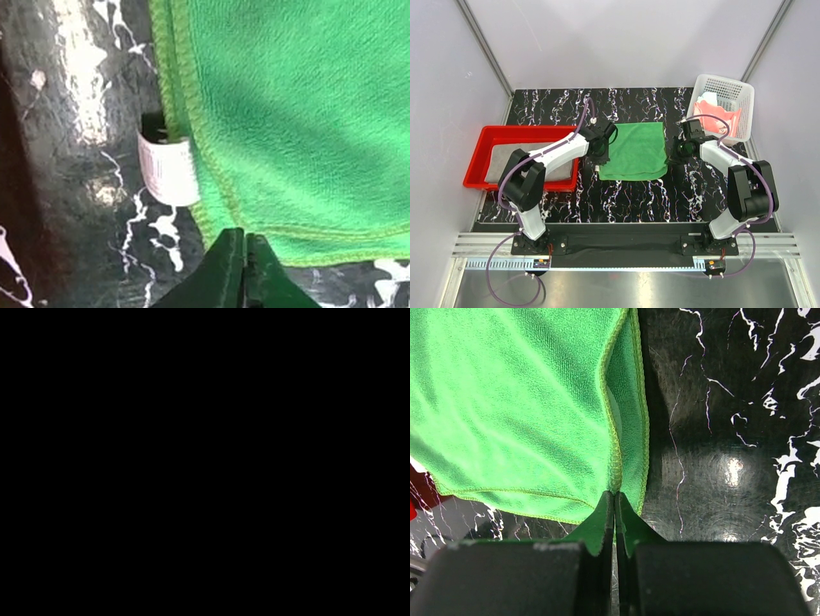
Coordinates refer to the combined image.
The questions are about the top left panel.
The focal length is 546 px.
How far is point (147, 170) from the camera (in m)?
0.196
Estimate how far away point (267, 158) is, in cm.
19.3
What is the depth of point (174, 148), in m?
0.191
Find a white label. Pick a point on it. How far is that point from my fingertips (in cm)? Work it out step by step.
Where the fingertips would meet: pixel (245, 249), depth ~ 14.9 cm
White label: pixel (169, 159), depth ~ 19.2 cm
Forward = object depth - fingertip depth = 19.2 - 14.9 = 4.3 cm
Right of the fingertips ~ -2.7 cm
Down from the fingertips ~ -2.6 cm
Distance = sqrt(forward**2 + right**2 + down**2) = sqrt(4.3**2 + (-2.7)**2 + (-2.6)**2) = 5.7 cm
